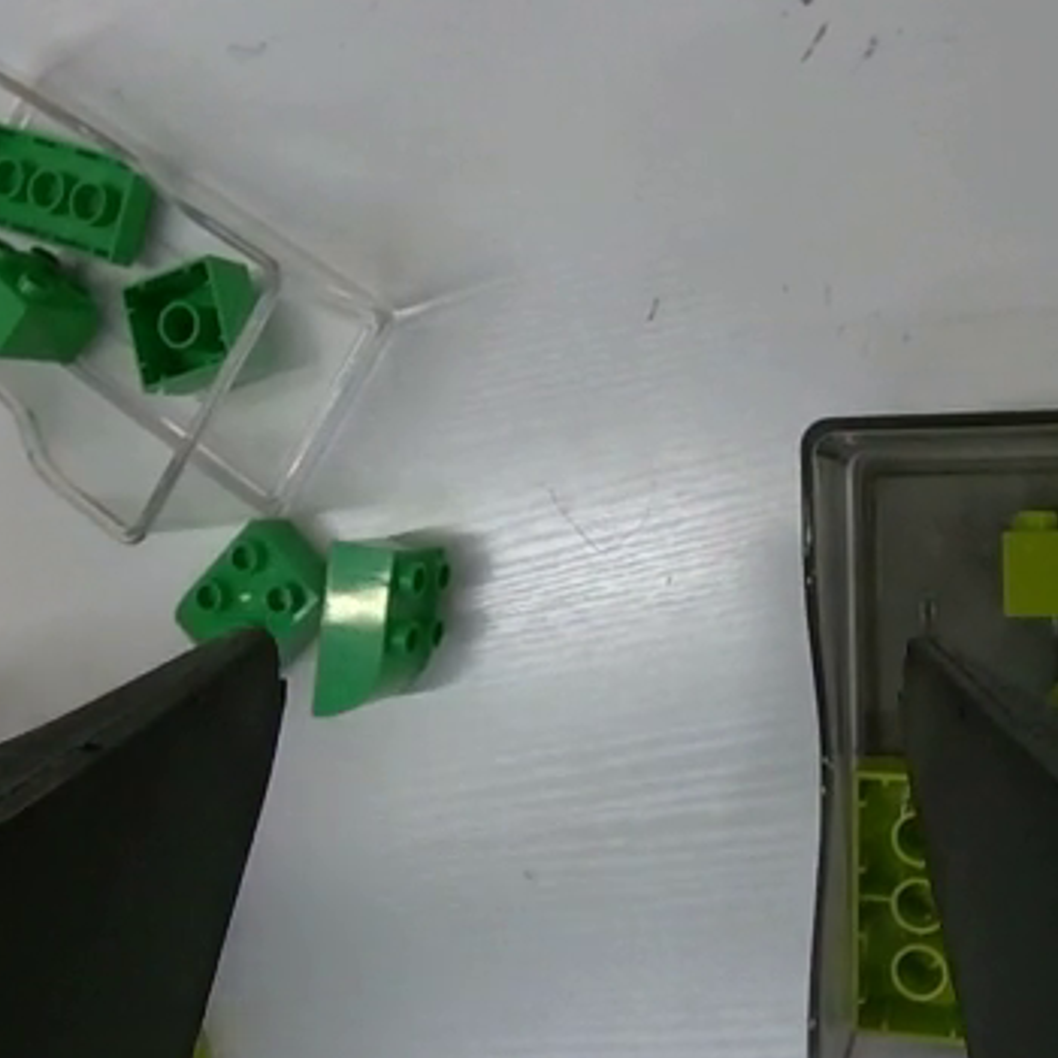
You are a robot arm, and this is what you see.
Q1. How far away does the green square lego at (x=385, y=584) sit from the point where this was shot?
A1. The camera is 31.0 cm from the green square lego at (x=385, y=584).

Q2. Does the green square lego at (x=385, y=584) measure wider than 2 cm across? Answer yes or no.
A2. Yes

